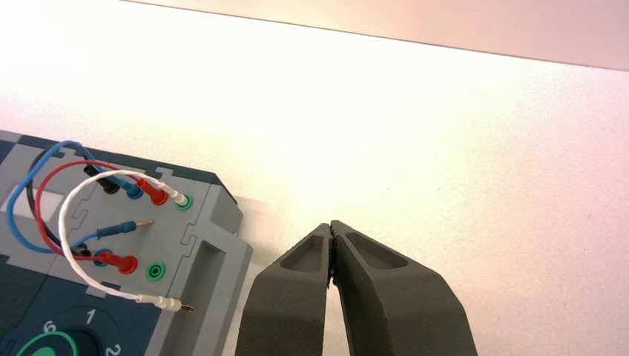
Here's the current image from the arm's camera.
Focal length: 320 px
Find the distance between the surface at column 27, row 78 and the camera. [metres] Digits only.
0.439
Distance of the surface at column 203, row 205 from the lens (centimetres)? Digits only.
25.6
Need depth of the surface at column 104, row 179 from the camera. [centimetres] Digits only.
26.2
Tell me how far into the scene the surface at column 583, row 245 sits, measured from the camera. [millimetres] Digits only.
310
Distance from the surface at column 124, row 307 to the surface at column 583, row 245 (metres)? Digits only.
0.414
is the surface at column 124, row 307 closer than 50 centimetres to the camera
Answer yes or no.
Yes
